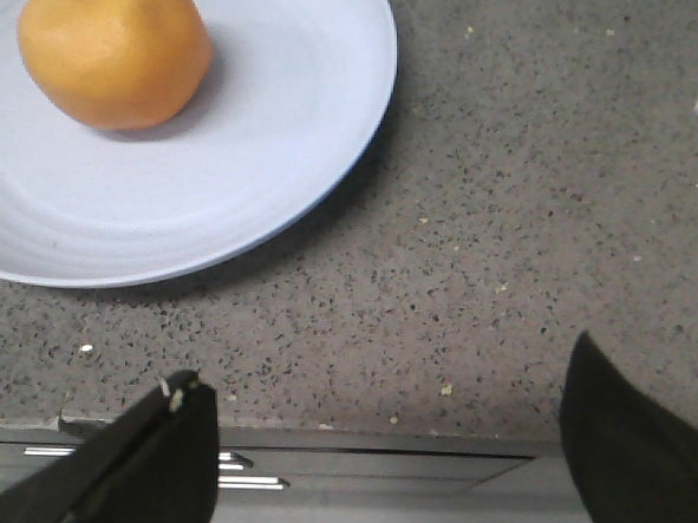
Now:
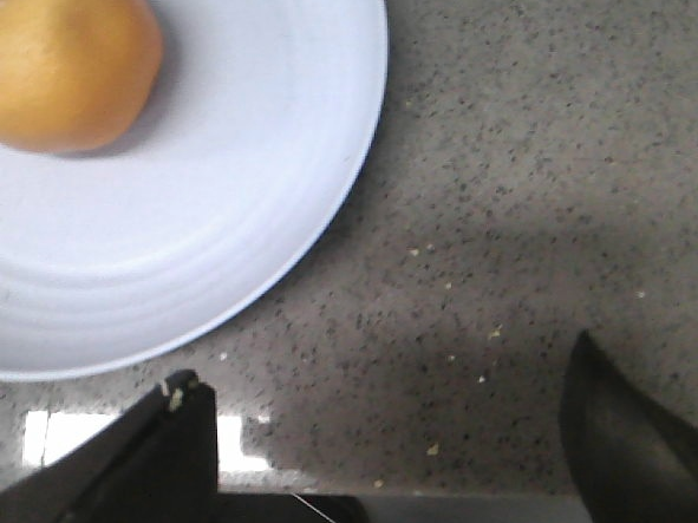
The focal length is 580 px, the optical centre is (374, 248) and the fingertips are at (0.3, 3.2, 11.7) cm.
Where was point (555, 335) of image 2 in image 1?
[559, 291]
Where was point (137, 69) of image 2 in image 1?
[192, 54]
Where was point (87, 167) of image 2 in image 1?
[138, 147]
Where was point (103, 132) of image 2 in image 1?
[159, 103]
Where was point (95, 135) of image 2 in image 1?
[152, 103]
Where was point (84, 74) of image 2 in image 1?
[151, 47]
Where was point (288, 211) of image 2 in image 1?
[311, 178]
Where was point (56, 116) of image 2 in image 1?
[125, 75]
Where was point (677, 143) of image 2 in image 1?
[653, 140]
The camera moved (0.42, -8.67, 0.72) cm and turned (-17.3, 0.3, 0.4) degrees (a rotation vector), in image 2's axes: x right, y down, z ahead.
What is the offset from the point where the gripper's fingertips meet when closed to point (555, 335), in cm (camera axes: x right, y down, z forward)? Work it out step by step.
In image 1: (559, 291)
Lens distortion: small
Without the rotation = (559, 291) rotated by (17.3, -0.3, -0.4) degrees = (560, 112)
Shift in y = 112 − 335 = -223 px
Pixels from centre = 112 − 248 = -136 px
Depth = (focal length × move down − pixels from centre × move ahead) / shift = (580 × (-8.67) − (-136) × 0.72) / (-223) = (-5028.6 − (-97.92)) / (-223) = -4930.68 / (-223) = 22.1 cm
Right of the camera = (x − centre x) × depth / focal length = (555 − 374) × 22.1 / 580 = 6.9 cm
Down from the camera = (y − centre y) × depth / focal length = (335 − 248) × 22.1 / 580 = 3.3 cm
From the fingertips = (right, down, depth) − fingertips = (6.9, 3.3, 22.1) − (0.3, 3.2, 11.7) = (6.6, 0.1, 10.4) cm
Is that point where the fingertips would close? no
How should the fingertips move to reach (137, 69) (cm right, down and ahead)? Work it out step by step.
In image 1: (192, 54)
Lens distortion: small
Without the rotation = (192, 54) rotated by (17.3, -0.3, -0.4) degrees = (155, -169)
Shift in y = -169 − 69 = -238 px
Pixels from centre = -169 − 248 = -417 px
Depth = (focal length × move down − pixels from centre × move ahead) / shift = (580 × (-8.67) − (-417) × 0.72) / (-238) = (-5028.6 − (-300.24)) / (-238) = -4728.36 / (-238) = 19.9 cm
Right of the camera = (x − centre x) × depth / focal length = (137 − 374) × 19.9 / 580 = -8.1 cm
Down from the camera = (y − centre y) × depth / focal length = (69 − 248) × 19.9 / 580 = -6.1 cm
From the fingertips = (right, down, depth) − fingertips = (-8.1, -6.1, 19.9) − (0.3, 3.2, 11.7) = (-8.4, -9.3, 8.2) cm
Is that point where the fingertips would close? no
